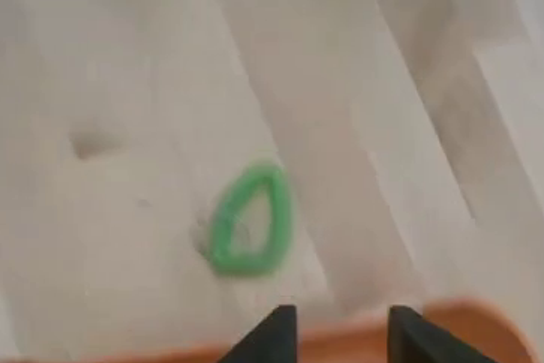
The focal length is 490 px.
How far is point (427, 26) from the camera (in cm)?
29.0
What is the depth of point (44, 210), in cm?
22.5
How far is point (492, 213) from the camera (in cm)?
27.7
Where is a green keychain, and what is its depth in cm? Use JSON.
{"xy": [264, 177], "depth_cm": 25.0}
